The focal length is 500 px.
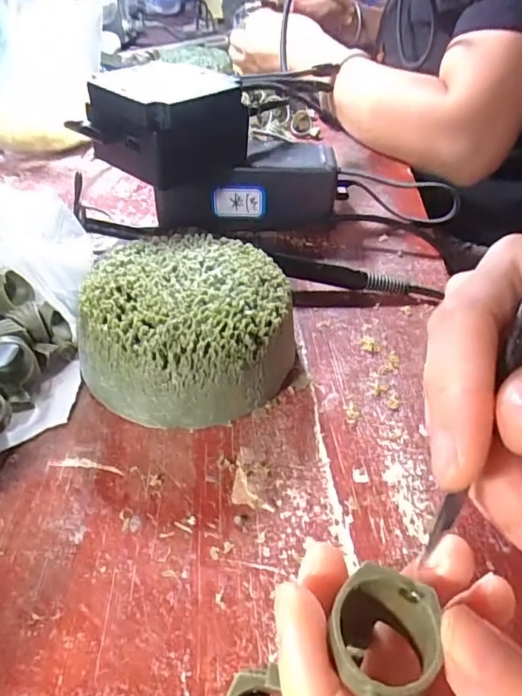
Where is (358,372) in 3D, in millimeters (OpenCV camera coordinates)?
(52, 13, 266)

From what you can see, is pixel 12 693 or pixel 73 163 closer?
pixel 12 693

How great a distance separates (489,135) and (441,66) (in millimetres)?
79

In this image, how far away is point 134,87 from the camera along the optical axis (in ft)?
1.142

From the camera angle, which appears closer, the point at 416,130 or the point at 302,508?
the point at 302,508

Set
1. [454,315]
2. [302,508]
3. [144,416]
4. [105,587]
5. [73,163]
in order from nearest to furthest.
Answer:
[454,315]
[105,587]
[302,508]
[144,416]
[73,163]

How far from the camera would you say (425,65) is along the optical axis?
0.474 metres

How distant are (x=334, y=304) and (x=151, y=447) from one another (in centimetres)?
14.8

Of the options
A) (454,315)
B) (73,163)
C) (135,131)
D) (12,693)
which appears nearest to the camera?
(454,315)

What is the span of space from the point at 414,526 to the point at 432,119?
0.378 m

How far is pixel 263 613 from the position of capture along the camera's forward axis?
0.572 ft

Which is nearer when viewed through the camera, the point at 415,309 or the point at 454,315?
the point at 454,315

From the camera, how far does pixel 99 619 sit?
17.2cm

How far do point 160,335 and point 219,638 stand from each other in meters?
0.117

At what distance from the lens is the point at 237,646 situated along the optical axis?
166 mm

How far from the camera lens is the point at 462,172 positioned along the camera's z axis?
45.3cm

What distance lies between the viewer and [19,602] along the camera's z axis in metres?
0.175

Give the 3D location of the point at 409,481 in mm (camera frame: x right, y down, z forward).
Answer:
(64, 58, 216)

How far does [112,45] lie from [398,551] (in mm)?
776

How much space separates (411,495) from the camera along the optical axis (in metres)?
0.211

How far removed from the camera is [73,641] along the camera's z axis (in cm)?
16.6

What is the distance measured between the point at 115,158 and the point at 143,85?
70 mm

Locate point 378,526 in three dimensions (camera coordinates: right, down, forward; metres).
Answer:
(0.047, 0.072, 0.200)
